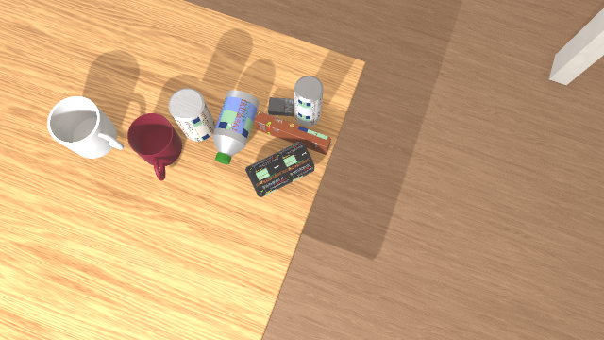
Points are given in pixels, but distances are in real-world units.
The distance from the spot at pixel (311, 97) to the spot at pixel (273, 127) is 114 mm.
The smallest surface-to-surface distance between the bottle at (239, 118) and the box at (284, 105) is 20 mm.
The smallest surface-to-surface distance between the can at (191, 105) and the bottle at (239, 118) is 9 mm.
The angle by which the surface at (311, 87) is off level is 0°.
